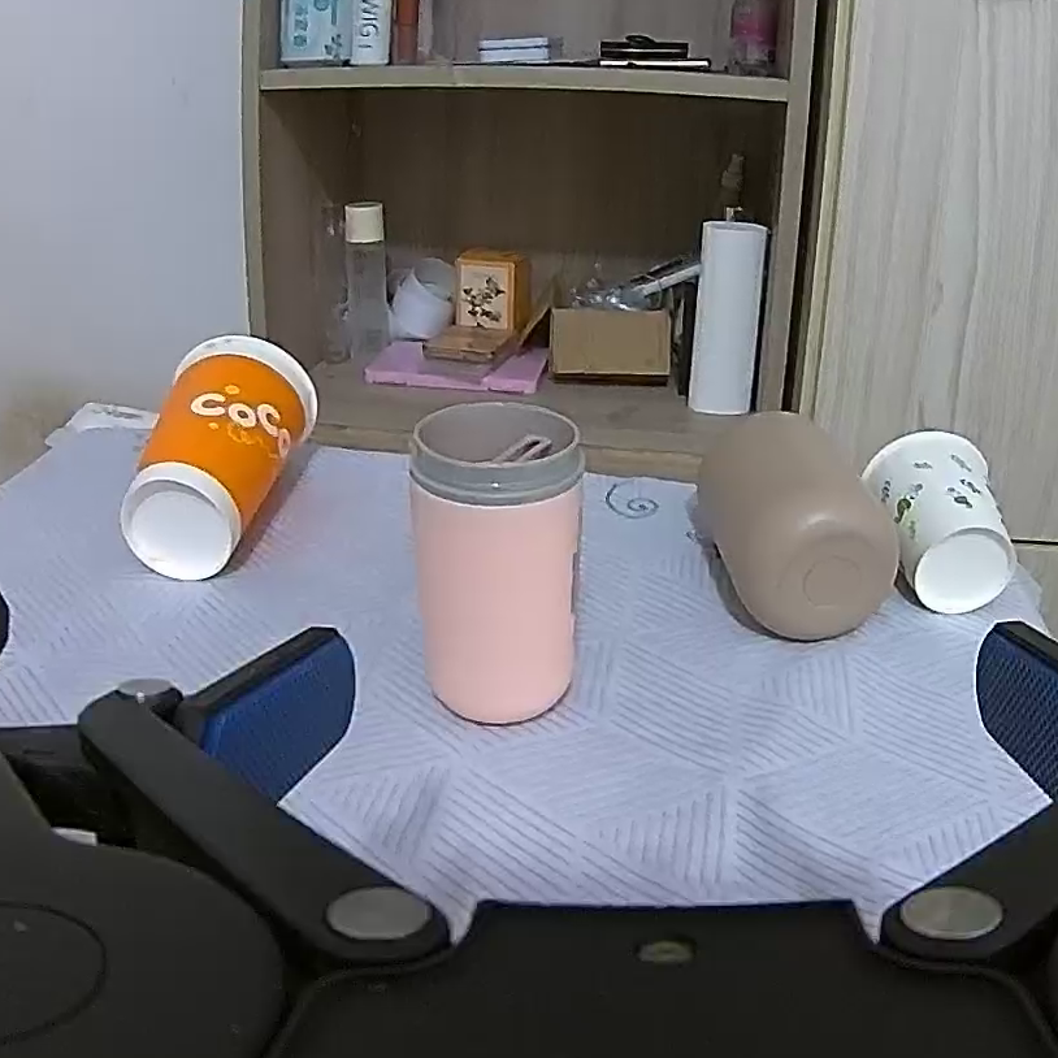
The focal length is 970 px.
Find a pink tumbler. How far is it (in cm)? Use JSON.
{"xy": [497, 581], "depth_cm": 32.6}
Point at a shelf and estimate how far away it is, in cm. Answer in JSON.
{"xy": [530, 77], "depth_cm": 76.0}
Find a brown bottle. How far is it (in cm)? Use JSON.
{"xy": [797, 523], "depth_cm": 40.2}
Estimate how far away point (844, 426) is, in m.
0.78
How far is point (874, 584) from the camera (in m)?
0.41
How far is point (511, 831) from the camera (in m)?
0.30
